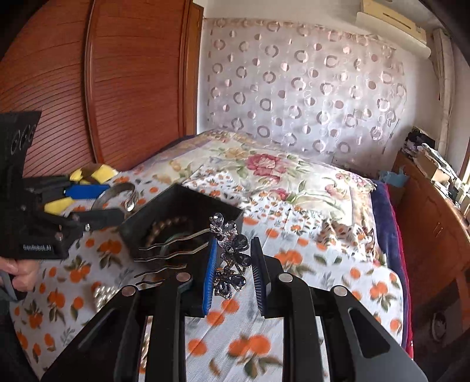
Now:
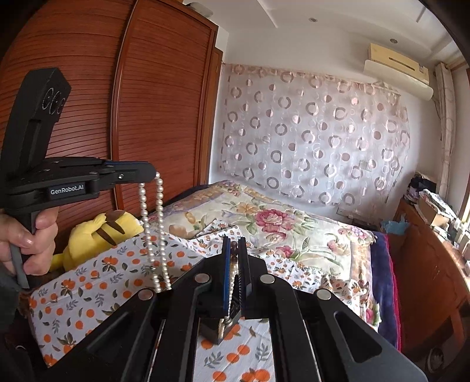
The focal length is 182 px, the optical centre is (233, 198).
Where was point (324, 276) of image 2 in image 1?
[324, 220]
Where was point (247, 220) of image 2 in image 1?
[237, 164]
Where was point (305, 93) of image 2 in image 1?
[293, 42]
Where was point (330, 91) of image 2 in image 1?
[320, 39]
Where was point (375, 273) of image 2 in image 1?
[378, 221]
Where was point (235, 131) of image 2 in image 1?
[221, 82]
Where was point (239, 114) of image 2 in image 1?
[224, 65]
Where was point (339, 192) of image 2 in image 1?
[334, 140]
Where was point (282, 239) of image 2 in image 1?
[275, 182]
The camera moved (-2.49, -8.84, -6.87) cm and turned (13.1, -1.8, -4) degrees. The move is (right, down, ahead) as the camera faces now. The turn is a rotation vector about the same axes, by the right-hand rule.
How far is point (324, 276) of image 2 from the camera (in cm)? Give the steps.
Match in image 1: (324, 220)
Lens distortion: too large to triangulate
Depth ≈ 71.8 cm
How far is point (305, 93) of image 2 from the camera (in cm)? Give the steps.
Match in image 1: (293, 42)
Lens distortion: too large to triangulate
Depth ≈ 162.6 cm
